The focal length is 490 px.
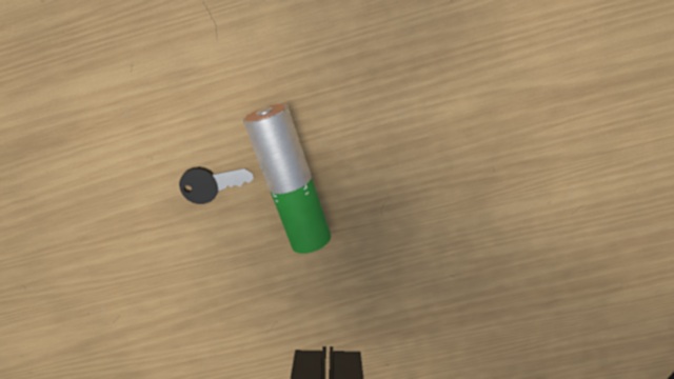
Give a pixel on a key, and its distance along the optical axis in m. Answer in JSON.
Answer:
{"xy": [211, 182], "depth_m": 0.239}

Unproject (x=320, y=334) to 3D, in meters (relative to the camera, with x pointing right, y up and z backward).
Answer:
(-0.010, -0.085, -0.286)

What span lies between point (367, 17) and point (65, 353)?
0.257 m

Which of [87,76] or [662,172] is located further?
[662,172]

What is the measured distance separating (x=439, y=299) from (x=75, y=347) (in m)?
0.215

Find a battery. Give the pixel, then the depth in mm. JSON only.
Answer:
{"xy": [288, 177], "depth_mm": 219}

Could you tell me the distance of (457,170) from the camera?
241 millimetres

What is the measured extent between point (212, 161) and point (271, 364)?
5.30 inches

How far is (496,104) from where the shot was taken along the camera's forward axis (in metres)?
0.227

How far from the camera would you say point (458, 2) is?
8.16 inches

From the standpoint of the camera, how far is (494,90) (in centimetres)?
22.4

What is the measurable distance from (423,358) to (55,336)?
0.714ft

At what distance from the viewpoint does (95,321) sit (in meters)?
0.280

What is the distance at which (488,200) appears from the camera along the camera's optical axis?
0.249 m

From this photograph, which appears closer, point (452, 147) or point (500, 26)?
point (500, 26)

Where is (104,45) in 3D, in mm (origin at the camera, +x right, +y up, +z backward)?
(-102, 63, -214)

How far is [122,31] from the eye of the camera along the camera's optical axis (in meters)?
0.211

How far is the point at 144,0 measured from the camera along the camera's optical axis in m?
0.206

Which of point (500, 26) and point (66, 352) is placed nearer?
point (500, 26)
